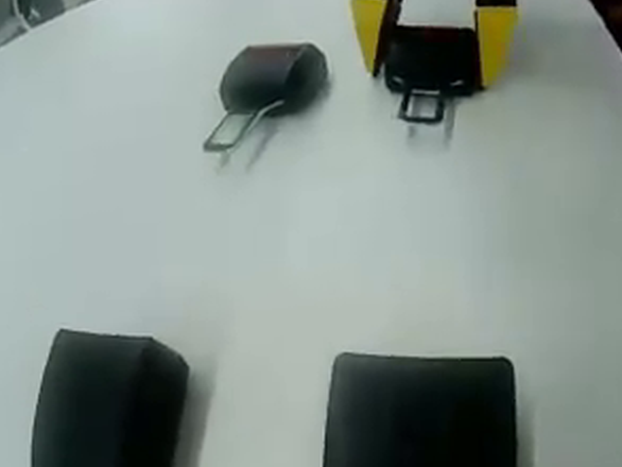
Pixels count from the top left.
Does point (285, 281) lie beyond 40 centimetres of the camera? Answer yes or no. No
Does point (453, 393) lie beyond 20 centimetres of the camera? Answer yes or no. No
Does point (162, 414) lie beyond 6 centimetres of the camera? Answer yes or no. Yes
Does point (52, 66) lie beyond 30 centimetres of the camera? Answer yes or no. Yes
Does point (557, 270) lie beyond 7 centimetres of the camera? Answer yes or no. Yes
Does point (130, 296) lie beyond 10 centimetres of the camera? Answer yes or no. Yes
